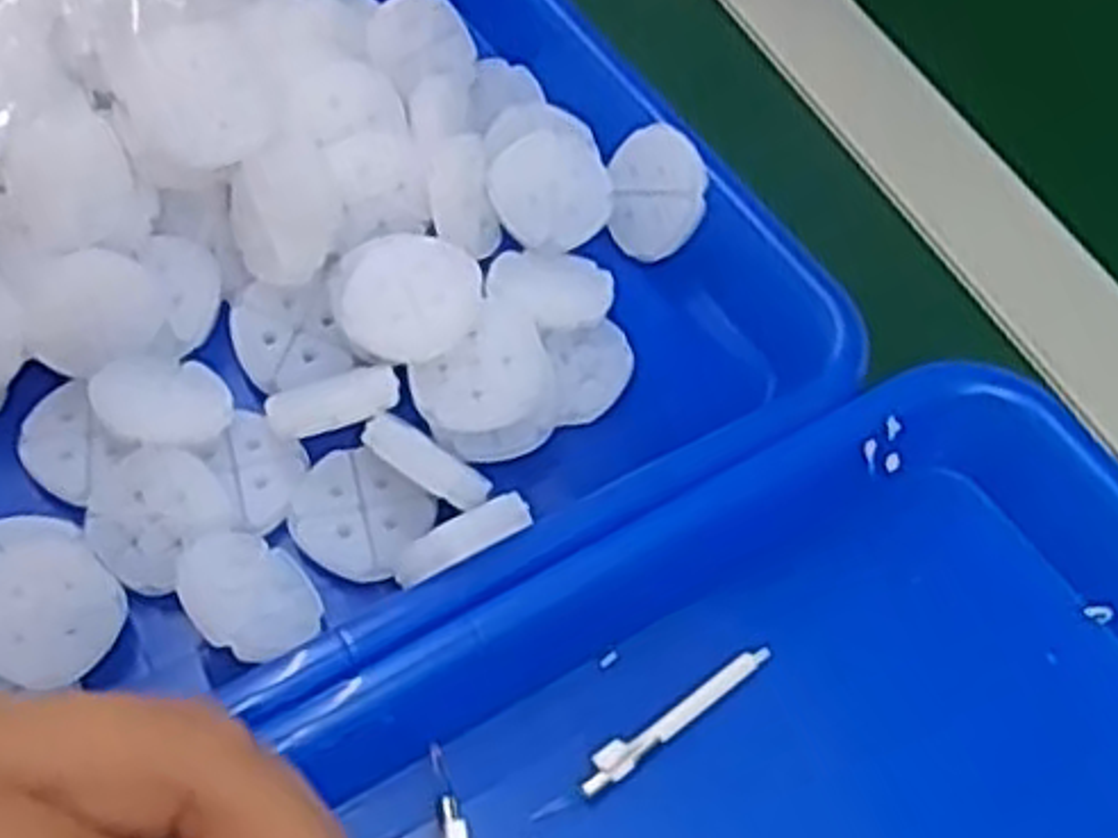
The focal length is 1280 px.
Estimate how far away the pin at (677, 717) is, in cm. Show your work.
Opposite edges: (579, 792), (760, 648)
Physical size ≈ 5.7 cm
Size in the image = √((760 − 579)² + (792 − 648)²) = 231 px
Distance = focal length × physical size / size in the image = 1280 × 5.7 / 231 = 31.6 cm
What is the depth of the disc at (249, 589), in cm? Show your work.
Opposite edges: (177, 599), (321, 599)
Physical size ≈ 3.6 cm
Size in the image = 321 − 177 = 144 px
Distance = focal length × physical size / size in the image = 1280 × 3.6 / 144 = 32.0 cm
